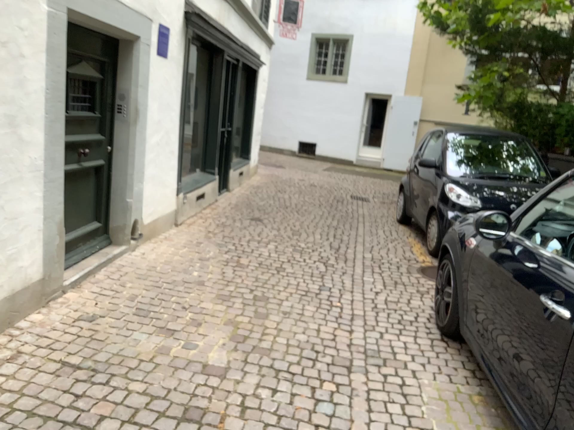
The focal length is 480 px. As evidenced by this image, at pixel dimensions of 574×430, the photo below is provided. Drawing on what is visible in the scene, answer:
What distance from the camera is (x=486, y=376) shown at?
9.45ft

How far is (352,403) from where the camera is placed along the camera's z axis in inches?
98.8

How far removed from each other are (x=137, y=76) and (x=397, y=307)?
9.79ft

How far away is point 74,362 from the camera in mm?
2510

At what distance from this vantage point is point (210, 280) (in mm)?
3969

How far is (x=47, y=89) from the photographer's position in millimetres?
2875

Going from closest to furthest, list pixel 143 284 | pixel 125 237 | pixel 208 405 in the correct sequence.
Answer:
pixel 208 405
pixel 143 284
pixel 125 237

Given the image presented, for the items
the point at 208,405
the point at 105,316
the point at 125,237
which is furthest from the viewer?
the point at 125,237

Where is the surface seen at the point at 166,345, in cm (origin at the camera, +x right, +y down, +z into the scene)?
(-68, 76, 283)

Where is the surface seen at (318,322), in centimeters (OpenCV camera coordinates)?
(26, 77, 344)

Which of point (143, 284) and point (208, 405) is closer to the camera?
point (208, 405)

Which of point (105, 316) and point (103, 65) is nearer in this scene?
point (105, 316)

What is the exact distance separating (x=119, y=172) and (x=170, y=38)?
4.95 ft

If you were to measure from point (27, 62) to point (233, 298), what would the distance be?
6.77ft

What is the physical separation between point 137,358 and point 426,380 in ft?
5.41

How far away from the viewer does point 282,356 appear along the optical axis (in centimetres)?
289

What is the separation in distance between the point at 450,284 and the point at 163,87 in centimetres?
331

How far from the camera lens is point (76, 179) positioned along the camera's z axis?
371cm

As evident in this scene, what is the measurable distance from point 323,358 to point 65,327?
1553 mm

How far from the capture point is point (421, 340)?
3312 millimetres

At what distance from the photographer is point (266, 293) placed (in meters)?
3.85

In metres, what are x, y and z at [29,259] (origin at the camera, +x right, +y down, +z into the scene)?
(-1.53, 0.27, 2.91)
